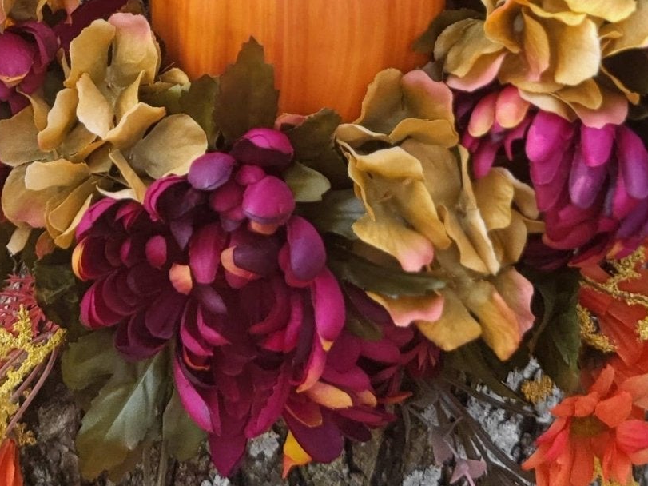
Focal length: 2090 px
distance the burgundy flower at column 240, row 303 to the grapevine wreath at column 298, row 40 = 11.7 centimeters
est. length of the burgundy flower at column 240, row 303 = 15.2 centimeters
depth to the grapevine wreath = 91.3 centimeters
